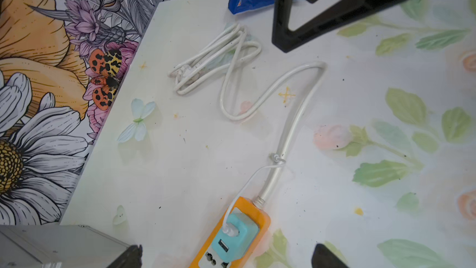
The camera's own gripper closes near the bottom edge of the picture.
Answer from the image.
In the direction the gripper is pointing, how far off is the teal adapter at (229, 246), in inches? Around 3.3 inches forward.
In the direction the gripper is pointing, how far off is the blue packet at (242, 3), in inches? Around 15.3 inches forward.
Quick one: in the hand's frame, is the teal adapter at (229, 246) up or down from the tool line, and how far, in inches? Move the gripper 4.0 inches down.
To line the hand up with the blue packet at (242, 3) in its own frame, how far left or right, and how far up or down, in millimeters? It's 28 millimeters to the right and 167 millimeters up in the gripper's frame.
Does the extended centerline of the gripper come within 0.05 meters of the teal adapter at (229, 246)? No.
